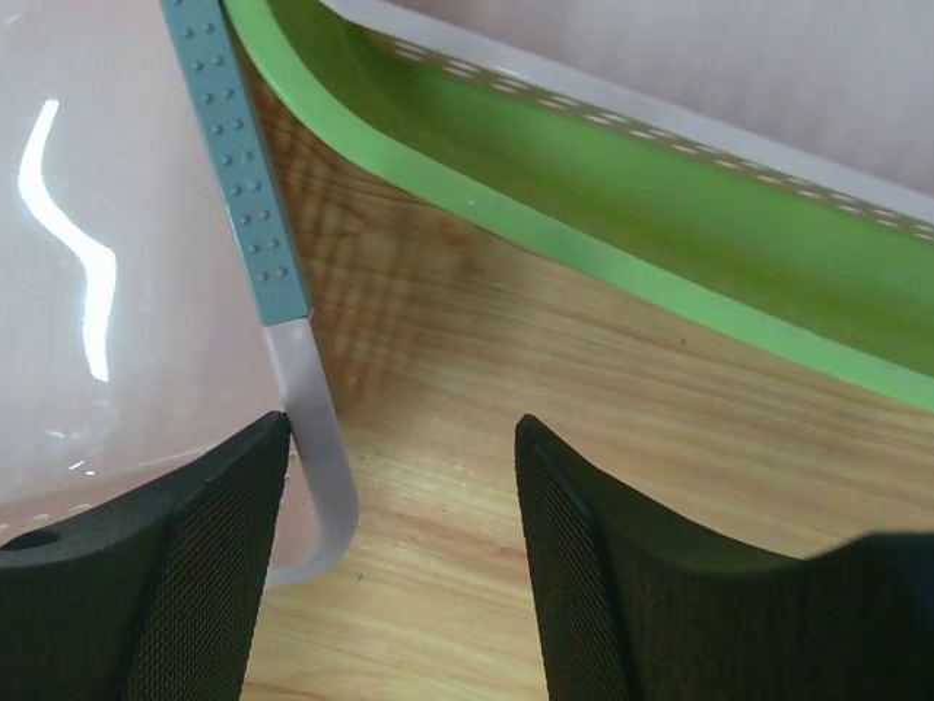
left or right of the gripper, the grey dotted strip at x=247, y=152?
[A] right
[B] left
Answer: [B]
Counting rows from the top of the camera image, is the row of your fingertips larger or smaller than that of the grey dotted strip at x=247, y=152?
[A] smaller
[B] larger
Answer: [B]
